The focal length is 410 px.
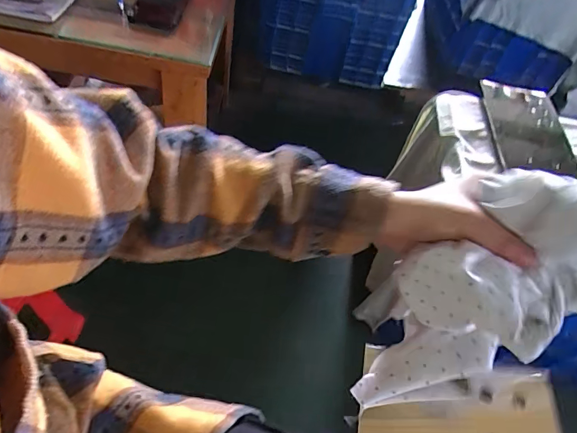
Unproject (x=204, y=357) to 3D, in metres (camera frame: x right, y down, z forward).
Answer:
(-0.172, 0.287, 0.823)

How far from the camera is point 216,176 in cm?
35.5

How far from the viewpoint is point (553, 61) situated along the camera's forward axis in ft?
4.262

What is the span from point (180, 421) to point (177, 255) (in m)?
0.147

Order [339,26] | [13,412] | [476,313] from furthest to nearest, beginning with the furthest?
[339,26]
[476,313]
[13,412]

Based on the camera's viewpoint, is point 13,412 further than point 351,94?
No

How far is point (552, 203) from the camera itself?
0.298 m

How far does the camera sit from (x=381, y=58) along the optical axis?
3.798 feet

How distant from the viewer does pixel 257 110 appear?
1459 millimetres

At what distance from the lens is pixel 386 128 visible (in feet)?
4.595

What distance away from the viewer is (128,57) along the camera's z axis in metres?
0.660

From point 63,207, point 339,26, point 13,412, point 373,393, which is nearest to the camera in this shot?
point 13,412

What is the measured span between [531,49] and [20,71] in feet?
4.598

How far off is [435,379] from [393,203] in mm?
148

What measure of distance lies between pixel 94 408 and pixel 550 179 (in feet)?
1.365

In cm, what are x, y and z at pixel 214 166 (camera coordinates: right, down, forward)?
(-6.4, -4.4, 35.1)

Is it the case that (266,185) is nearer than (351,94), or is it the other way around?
(266,185)

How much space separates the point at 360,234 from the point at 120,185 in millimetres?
205

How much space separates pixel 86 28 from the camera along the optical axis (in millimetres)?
655

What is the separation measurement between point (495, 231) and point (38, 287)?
336 millimetres

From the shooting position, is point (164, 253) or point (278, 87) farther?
point (278, 87)

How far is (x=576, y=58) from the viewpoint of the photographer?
1.322 metres

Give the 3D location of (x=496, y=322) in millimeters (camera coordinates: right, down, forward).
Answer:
(146, 75, 293)
